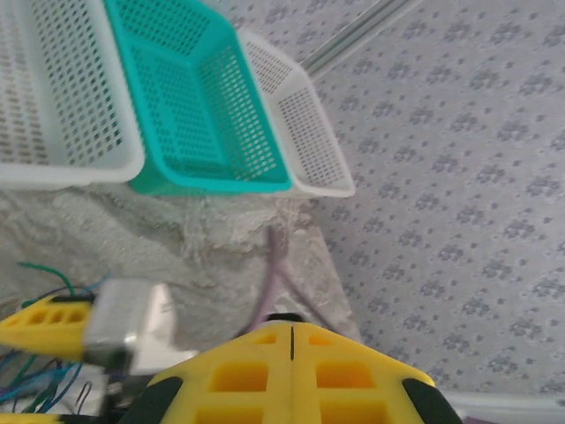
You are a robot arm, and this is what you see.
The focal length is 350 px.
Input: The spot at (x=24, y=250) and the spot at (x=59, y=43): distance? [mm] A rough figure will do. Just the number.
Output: 245
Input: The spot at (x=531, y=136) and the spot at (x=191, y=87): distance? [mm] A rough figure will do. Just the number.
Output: 633
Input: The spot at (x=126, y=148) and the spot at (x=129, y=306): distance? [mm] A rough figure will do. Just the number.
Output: 223
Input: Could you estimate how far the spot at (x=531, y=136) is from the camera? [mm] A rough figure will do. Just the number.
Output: 629
